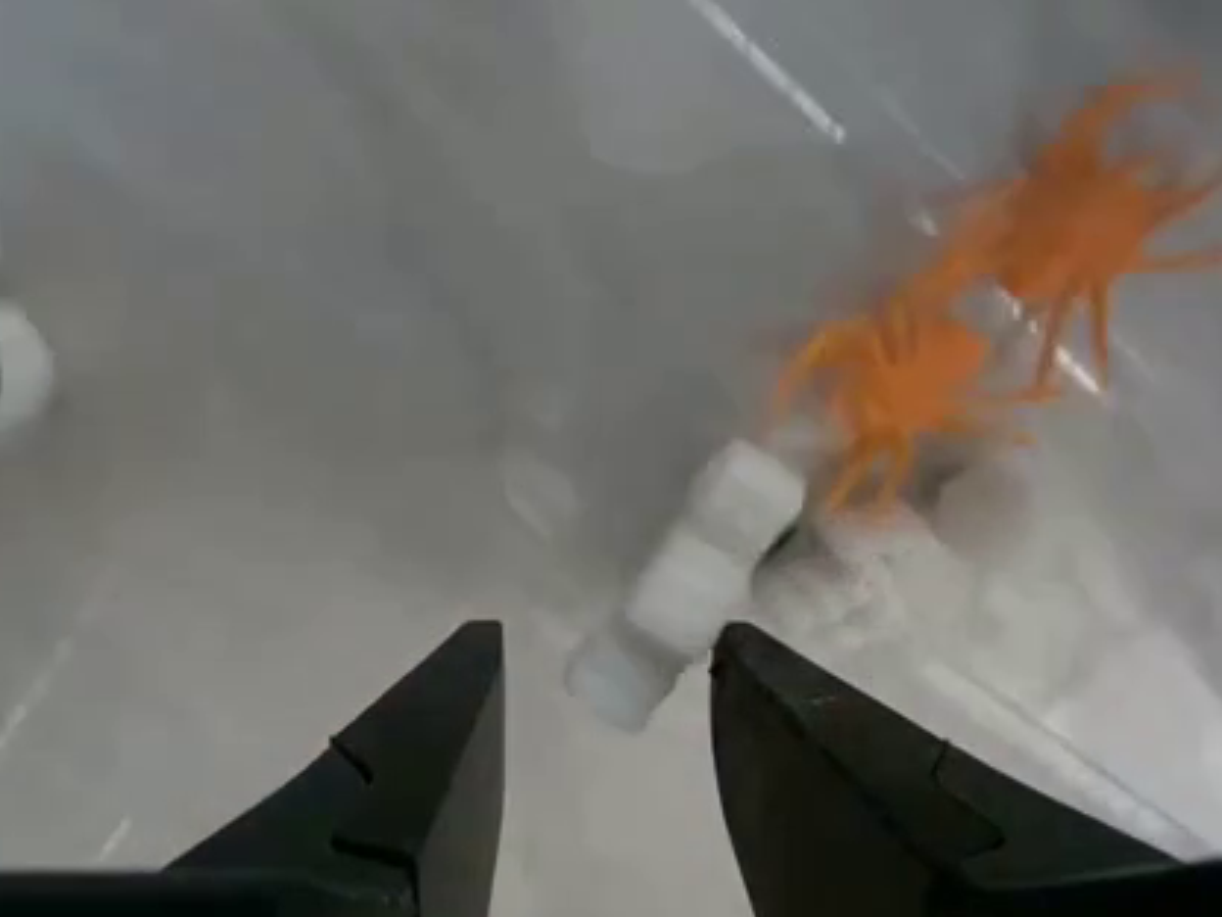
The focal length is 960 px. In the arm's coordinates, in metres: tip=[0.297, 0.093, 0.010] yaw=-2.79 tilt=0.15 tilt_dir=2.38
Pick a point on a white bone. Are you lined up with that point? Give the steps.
White bone: at (677, 589)
Where the gripper would land: (620, 642)
Error right in the picture ≈ 0.007 m
Error up in the picture ≈ 0.006 m
Picture right, in the arm's axes = (cos(yaw), sin(yaw)) = (cos(-2.79), sin(-2.79)) = (-0.939, -0.344)
Picture up, in the arm's axes = (-sin(yaw), cos(yaw)) = (0.344, -0.939)
Move = error right * picture right + error up * picture up = 0.007 * (-0.939, -0.344) + 0.006 * (0.344, -0.939) = (-0.005, -0.008) m
Target = tip + move = (0.297, 0.093) + (-0.005, -0.008) = (0.292, 0.085) m
Length of the move = sqrt((-0.005)^2 + (-0.008)^2) = 0.009 m
Lined up (within 0.02 m)? 0.009 < 0.02, so yes
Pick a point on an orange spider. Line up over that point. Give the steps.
Orange spider: at (894, 374)
Where the gripper would land: (620, 642)
Error right in the picture ≈ 0.034 m
Error up in the picture ≈ 0.028 m
Picture right, in the arm's axes = (cos(yaw), sin(yaw)) = (cos(-2.79), sin(-2.79)) = (-0.939, -0.344)
Picture up, in the arm's axes = (-sin(yaw), cos(yaw)) = (0.344, -0.939)
Move = error right * picture right + error up * picture up = 0.034 * (-0.939, -0.344) + 0.028 * (0.344, -0.939) = (-0.022, -0.038) m
Target = tip + move = (0.297, 0.093) + (-0.022, -0.038) = (0.275, 0.055) m
Length of the move = sqrt((-0.022)^2 + (-0.038)^2) = 0.044 m
Lined up already (within 0.02 m)? 0.044 >= 0.02, so no
